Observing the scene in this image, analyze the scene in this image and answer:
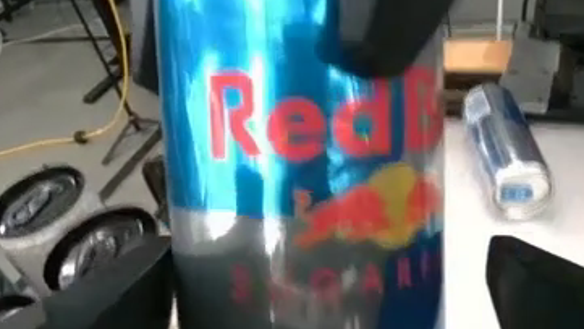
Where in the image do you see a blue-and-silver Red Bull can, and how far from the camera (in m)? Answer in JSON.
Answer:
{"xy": [300, 177], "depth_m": 0.077}

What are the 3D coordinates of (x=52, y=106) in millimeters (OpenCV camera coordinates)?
(-1286, -313, 2767)

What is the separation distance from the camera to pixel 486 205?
0.46 m

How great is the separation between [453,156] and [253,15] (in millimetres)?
474

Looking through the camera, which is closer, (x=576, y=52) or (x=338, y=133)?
(x=338, y=133)

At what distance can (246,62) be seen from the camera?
75 mm

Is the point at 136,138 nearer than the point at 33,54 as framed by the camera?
Yes

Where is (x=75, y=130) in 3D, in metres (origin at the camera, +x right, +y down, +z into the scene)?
(-1.047, -0.164, 2.492)

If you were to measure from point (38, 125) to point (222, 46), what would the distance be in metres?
2.85

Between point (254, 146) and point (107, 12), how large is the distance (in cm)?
242.0

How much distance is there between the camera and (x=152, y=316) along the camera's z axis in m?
0.09

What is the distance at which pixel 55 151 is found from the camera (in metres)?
2.37

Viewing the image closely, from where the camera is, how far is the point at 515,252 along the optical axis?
0.10 meters

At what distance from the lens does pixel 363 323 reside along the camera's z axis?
0.269 ft

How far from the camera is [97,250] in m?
0.23

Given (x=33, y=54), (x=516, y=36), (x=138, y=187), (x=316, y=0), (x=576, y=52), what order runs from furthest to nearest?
1. (x=33, y=54)
2. (x=138, y=187)
3. (x=516, y=36)
4. (x=576, y=52)
5. (x=316, y=0)

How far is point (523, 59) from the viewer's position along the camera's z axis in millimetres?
585
